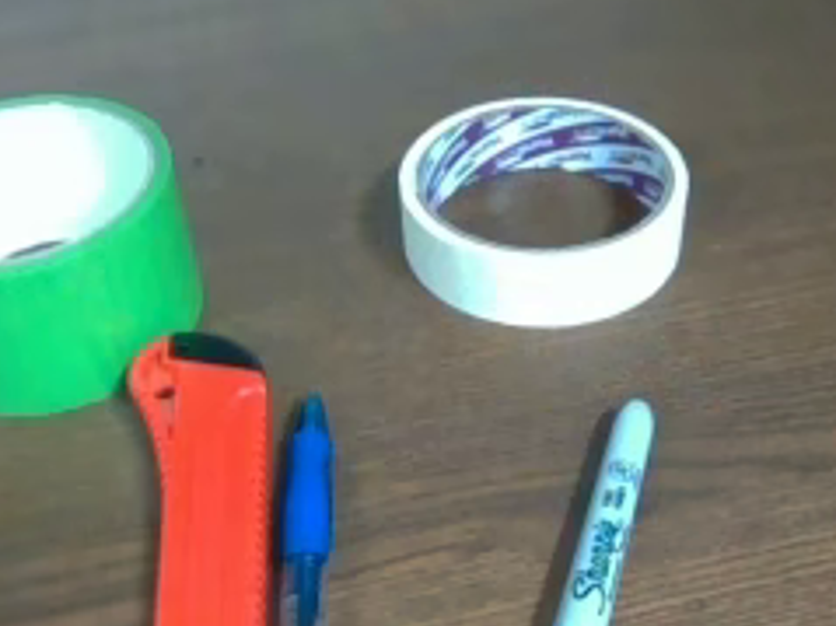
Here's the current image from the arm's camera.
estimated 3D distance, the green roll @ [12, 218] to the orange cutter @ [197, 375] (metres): 0.107
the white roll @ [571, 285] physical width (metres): 0.085
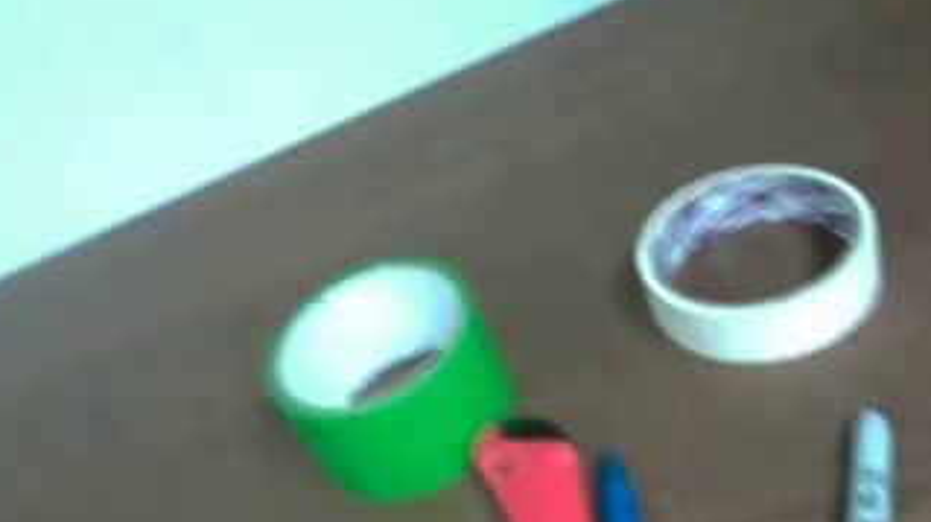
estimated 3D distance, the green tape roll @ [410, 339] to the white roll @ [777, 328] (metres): 0.156
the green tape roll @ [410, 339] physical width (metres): 0.080
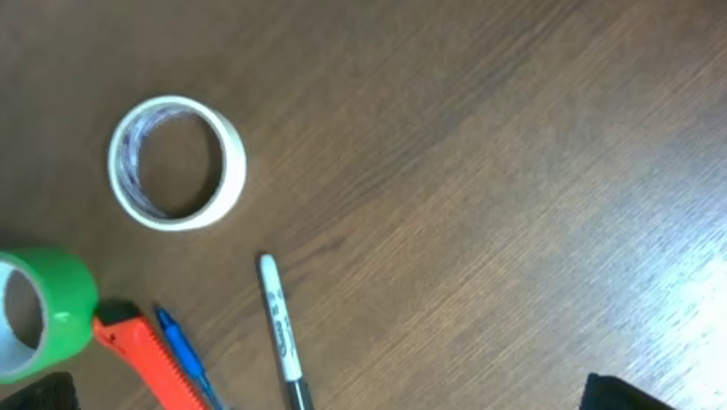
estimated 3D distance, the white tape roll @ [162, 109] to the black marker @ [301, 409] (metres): 0.228
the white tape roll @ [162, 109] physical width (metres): 0.094
